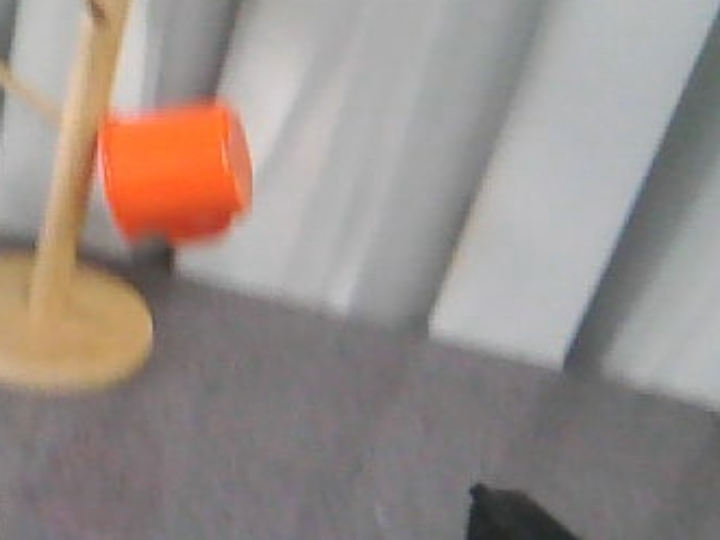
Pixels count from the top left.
Input: From where the camera stands, is pixel <399, 314> or pixel <51, 447> closer?
Output: Pixel <51, 447>.
Input: From where this photo was taken, how far away is pixel <88, 277>?
Output: I'd estimate 67.6 centimeters.
Input: Let me know the depth of pixel <379, 532>.
Output: 56.3 centimeters from the camera.
Input: Estimate the camera's range to pixel <320, 504>.
Output: 56.9 centimeters or so.
Input: Pixel <462, 5> — depth?
Output: It's 65.4 centimeters away.
Input: Compute the depth of pixel <449, 314> in camera coordinates.
Output: Around 75.3 centimeters.
Input: distance pixel <462, 5> and pixel <88, 277>
Output: It comes to 28.5 centimeters.
